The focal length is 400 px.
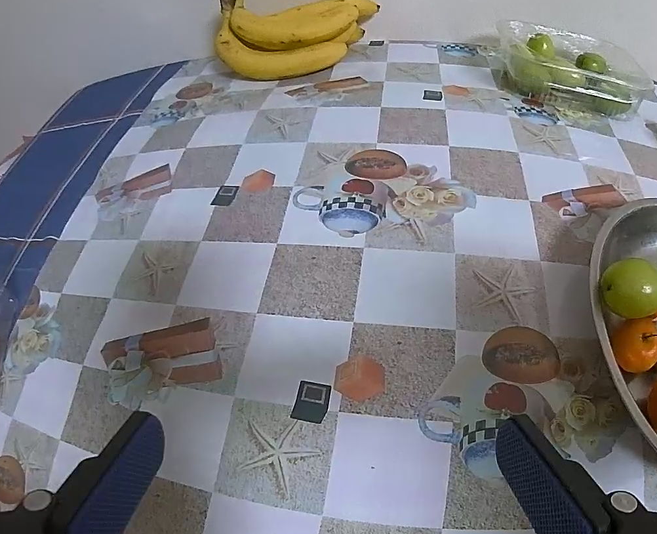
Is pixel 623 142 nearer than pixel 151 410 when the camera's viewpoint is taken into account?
No

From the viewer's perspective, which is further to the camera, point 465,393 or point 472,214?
point 472,214

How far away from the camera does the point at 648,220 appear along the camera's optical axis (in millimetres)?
251

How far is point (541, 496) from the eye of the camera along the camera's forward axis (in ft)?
0.244

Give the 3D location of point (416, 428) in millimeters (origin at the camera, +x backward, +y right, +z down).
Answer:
(-211, 50, 91)

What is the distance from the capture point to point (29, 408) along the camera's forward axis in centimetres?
24.5

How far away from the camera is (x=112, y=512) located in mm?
69

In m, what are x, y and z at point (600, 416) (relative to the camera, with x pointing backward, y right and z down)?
(-0.195, 0.169, 0.089)

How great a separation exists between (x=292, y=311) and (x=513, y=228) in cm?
17.9

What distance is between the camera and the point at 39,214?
389 mm

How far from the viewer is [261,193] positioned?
341 mm

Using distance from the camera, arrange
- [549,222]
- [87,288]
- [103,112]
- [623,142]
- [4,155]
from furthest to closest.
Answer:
[4,155] > [103,112] > [623,142] > [87,288] > [549,222]

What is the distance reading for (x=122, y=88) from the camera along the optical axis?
55.1cm

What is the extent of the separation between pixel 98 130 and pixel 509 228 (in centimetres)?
52.5

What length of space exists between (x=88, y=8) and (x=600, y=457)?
2.800 feet

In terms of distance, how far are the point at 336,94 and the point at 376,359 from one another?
1.013ft

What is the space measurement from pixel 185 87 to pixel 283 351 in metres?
0.426

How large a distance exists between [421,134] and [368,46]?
0.230 m

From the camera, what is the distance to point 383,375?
23.4 centimetres

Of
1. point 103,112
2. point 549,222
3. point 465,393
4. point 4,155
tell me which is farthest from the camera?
point 4,155

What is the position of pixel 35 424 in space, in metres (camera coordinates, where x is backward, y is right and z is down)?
(-0.236, -0.230, 0.119)

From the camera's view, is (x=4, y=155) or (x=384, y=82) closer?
(x=384, y=82)

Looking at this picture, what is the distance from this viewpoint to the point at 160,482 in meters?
0.207
